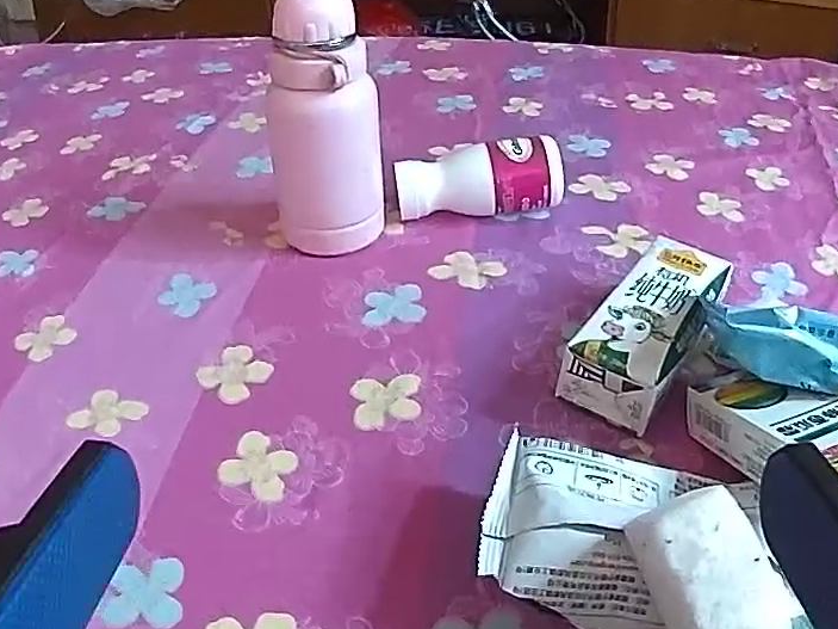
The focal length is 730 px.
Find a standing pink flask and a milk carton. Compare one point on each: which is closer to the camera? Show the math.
Standing pink flask: pixel (324, 124), depth ~ 40.9 cm
Milk carton: pixel (644, 333), depth ~ 33.5 cm
Compare the depths: 33.5 < 40.9
Closer to the camera: milk carton
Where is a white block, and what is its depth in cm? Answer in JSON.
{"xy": [709, 578], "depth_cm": 19.6}
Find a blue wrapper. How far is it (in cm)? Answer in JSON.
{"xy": [817, 351], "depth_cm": 27.7}
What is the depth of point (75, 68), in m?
0.791
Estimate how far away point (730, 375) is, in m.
0.322
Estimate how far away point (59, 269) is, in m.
0.447
